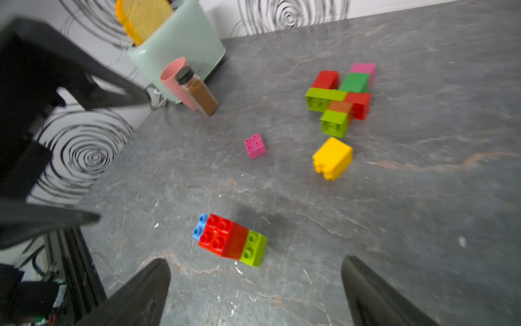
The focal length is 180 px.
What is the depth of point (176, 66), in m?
0.461
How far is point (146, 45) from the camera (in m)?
0.428
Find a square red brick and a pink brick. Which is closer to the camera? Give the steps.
Square red brick: pixel (216, 234), depth: about 18.2 cm
Pink brick: pixel (255, 145), depth: about 32.1 cm
Comparison: 18.2 < 32.1
Answer: square red brick
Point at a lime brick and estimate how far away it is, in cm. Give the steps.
Pixel: (254, 248)
Edge pixels: (243, 246), (264, 252)
Span in the image = sqrt((264 - 243)^2 + (252 - 246)^2) = 22 px
True span: about 2.5 cm
Depth = focal length * true span / span in the image = 180 * 2.5 / 22 = 20.5 cm
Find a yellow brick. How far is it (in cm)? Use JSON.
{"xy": [332, 158], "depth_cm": 23.8}
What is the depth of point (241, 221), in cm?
28.7
